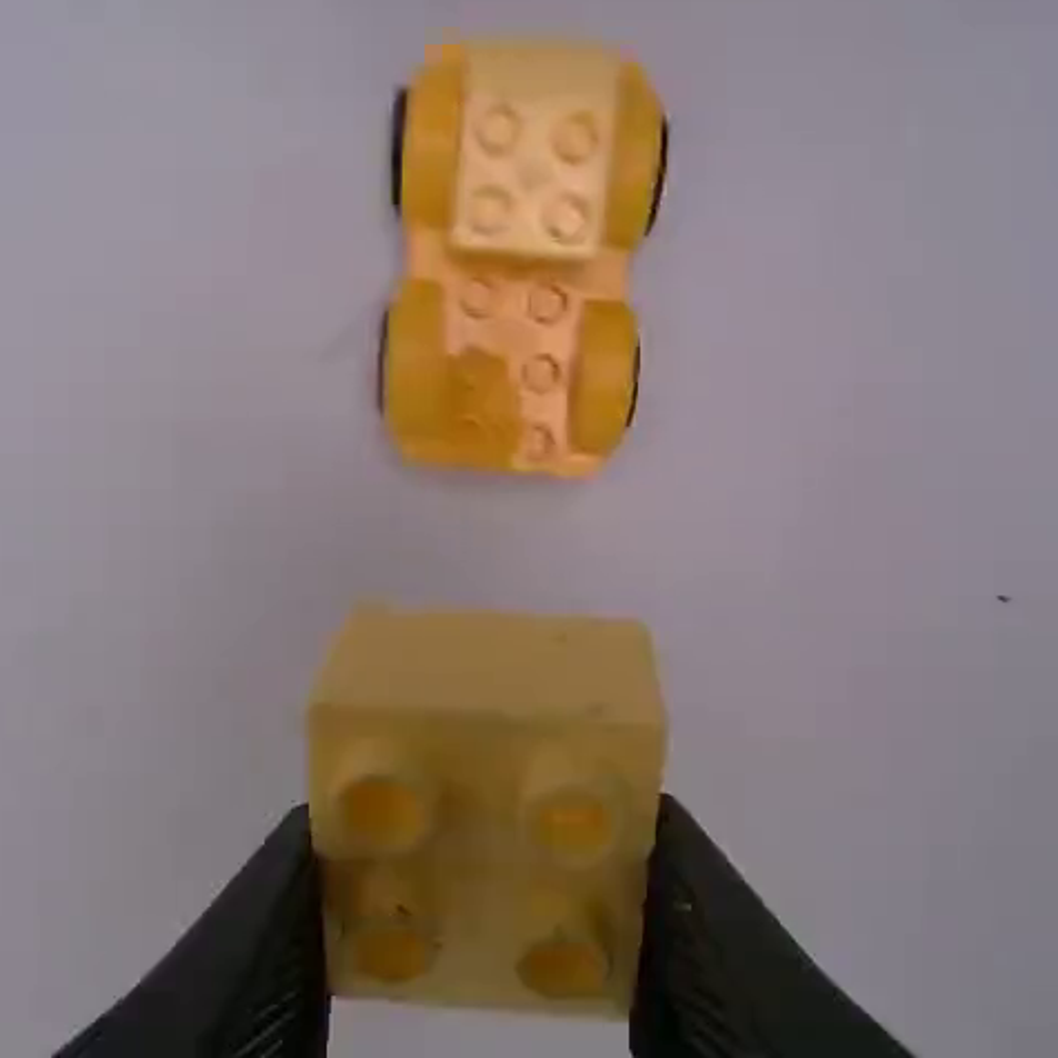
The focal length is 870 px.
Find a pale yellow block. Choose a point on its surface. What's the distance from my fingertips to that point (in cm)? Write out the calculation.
Where the fingertips would meet: at (483, 848), depth ≈ 9.5 cm
Pale yellow block: at (487, 745), depth ≈ 7.7 cm
Forward = object depth - fingertip depth = 7.7 - 9.5 = -1.8 cm
Right of the fingertips ≈ 0.0 cm
Down from the fingertips ≈ -1.6 cm
Total distance = √(forward² + right² + down²) = √((-1.8)² + 0.0² + (-1.6)²) = 2.4 cm
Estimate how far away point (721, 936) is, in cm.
6.4
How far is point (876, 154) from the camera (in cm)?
21.7
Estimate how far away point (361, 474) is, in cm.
22.5
